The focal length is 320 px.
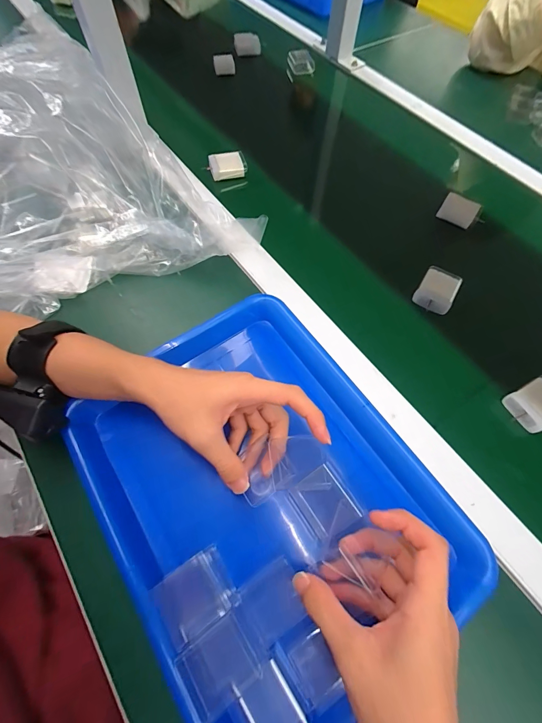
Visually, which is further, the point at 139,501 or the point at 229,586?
the point at 139,501

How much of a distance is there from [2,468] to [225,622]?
3.376 ft

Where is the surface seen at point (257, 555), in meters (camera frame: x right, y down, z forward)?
(-0.012, 0.164, 0.271)

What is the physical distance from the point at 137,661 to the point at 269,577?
0.396 ft

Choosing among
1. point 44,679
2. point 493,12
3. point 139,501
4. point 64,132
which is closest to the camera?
point 139,501

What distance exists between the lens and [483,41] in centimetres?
58.5

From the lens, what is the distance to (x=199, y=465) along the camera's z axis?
1.036 ft

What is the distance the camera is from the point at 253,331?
370 mm

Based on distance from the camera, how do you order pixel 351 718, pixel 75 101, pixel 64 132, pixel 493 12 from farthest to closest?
pixel 493 12, pixel 75 101, pixel 64 132, pixel 351 718

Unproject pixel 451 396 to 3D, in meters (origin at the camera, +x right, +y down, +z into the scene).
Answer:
(0.190, 0.037, 0.339)

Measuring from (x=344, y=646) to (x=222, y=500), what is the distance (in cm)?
14.5

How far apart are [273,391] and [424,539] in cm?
14.2

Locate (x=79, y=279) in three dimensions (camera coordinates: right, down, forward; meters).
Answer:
(-0.227, -0.097, 0.381)

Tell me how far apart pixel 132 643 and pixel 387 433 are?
0.904 feet

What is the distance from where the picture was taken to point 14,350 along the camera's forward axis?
276 mm

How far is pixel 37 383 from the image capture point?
11.09 inches

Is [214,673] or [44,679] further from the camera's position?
[44,679]

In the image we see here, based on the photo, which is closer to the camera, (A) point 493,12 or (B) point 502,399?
(B) point 502,399

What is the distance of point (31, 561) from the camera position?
385 mm

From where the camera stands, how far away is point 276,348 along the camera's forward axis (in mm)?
367

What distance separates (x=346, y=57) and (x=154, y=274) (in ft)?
1.968

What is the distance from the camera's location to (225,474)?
258 mm

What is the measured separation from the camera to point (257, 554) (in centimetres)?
27.2
